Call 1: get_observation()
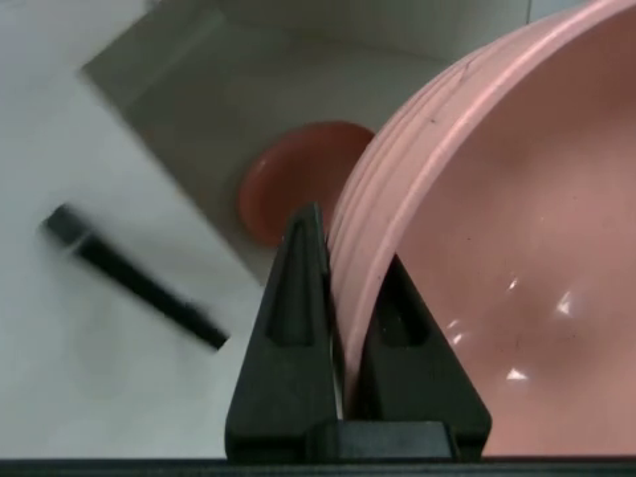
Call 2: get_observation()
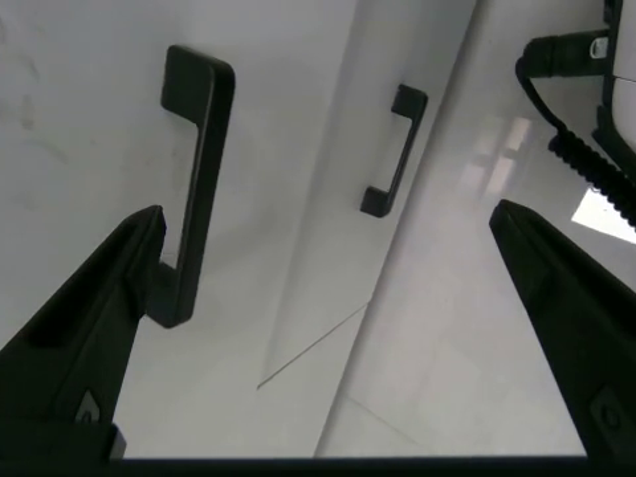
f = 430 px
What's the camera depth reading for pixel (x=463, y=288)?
527 mm
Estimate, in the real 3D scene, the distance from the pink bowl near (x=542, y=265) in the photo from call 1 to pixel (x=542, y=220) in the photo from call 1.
17 mm
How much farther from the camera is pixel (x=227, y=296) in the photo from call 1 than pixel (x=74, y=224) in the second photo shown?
105 mm
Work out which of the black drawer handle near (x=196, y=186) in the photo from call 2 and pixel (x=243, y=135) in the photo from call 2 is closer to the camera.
the black drawer handle near (x=196, y=186) in the photo from call 2
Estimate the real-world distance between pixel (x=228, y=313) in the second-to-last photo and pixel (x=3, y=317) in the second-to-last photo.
118 mm
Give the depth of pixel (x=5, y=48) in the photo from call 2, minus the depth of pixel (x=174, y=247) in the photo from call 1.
-93 mm
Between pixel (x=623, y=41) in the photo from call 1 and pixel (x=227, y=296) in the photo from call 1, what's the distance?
201 mm
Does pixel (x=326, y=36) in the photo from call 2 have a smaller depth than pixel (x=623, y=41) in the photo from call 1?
no
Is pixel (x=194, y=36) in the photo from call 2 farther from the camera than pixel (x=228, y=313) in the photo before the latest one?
no
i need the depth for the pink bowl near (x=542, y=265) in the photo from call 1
159 mm
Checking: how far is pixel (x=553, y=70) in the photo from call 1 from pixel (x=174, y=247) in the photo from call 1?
161 mm
